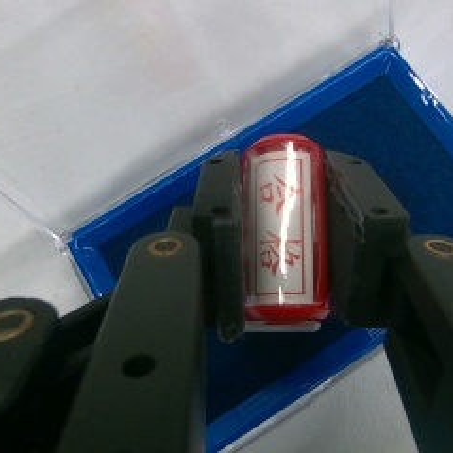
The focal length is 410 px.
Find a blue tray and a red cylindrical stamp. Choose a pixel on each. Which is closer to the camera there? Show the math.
Blue tray: pixel (370, 114), depth ≈ 14.2 cm
Red cylindrical stamp: pixel (284, 157), depth ≈ 10.5 cm
Depths: 10.5 < 14.2
Closer to the camera: red cylindrical stamp
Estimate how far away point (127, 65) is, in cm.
17.1
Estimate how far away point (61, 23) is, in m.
0.18
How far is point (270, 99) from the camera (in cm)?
16.2
